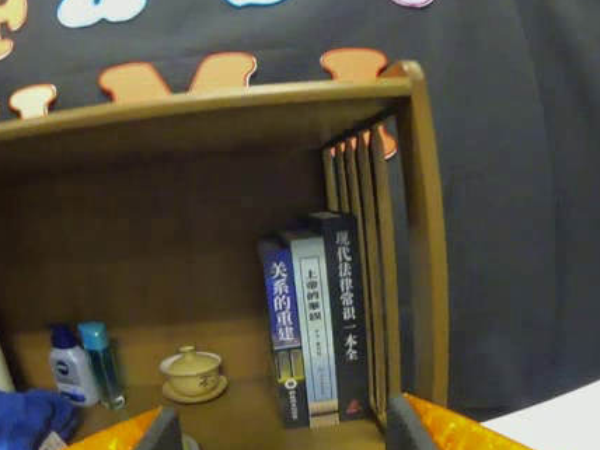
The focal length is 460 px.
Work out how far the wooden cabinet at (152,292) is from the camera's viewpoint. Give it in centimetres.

66.9

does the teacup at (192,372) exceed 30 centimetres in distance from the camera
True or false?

true

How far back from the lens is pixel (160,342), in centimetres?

67.5

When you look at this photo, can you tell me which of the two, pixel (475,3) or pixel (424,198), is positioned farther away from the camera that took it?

pixel (475,3)

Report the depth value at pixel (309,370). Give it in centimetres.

50.2

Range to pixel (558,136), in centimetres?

114.7

